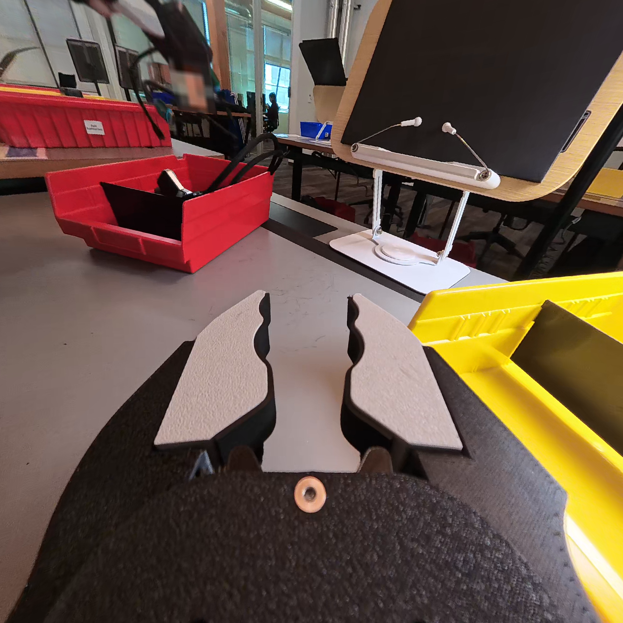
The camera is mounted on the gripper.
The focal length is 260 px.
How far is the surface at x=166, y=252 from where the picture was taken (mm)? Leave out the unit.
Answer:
345
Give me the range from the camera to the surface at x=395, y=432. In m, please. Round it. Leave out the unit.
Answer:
0.06
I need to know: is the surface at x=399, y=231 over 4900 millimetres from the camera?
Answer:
no
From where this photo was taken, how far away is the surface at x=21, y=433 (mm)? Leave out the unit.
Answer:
187
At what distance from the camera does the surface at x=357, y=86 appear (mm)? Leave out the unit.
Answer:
411
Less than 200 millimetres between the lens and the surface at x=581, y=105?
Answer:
no
